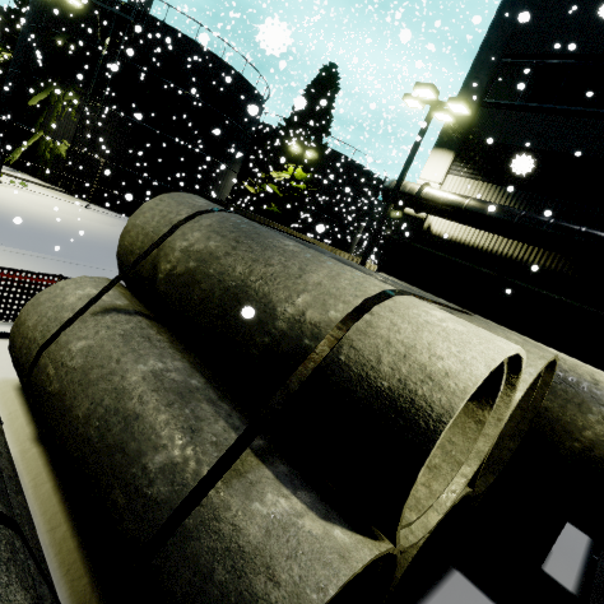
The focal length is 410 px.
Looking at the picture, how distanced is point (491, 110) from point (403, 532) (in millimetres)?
15991

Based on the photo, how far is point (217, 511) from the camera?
3223mm

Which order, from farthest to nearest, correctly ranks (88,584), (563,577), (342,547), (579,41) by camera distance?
(579,41), (563,577), (88,584), (342,547)

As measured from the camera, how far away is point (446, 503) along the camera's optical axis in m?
4.50

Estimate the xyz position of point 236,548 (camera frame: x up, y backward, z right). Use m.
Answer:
(-1.76, -3.02, -0.48)

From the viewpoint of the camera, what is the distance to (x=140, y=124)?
25.1m

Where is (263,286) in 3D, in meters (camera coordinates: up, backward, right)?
(0.19, -4.43, -0.44)

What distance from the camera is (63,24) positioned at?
2336 centimetres

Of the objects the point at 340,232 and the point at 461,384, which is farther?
the point at 340,232

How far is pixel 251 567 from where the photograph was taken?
293 cm

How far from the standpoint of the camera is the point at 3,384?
235 inches

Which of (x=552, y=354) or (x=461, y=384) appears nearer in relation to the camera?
(x=461, y=384)

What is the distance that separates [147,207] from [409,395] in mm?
4974

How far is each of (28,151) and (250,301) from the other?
28246 millimetres

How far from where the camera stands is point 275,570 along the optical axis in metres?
2.90

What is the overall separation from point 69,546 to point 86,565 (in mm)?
276

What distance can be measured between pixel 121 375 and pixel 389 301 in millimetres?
2945

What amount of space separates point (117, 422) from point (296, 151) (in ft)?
113

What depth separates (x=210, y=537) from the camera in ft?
10.2

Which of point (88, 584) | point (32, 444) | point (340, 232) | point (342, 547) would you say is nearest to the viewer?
point (342, 547)

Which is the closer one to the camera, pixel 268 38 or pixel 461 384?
pixel 268 38

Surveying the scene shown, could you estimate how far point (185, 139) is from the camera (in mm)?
26940
